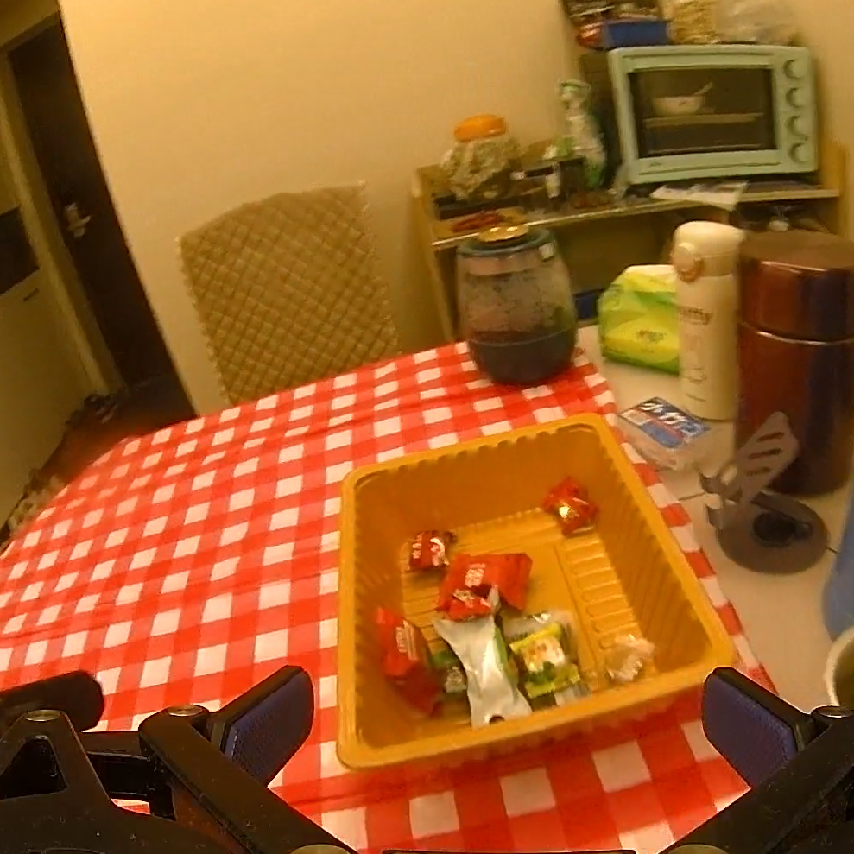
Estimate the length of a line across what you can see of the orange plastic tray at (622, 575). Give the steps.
Actual size ~ 21.2 cm
Edges: (339, 631), (680, 550)
Size in the image = sqrt((680 - 339)**2 + (631 - 550)**2) = 350 px
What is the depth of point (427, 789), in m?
0.354
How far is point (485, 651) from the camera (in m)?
0.396
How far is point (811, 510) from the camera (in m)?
0.474
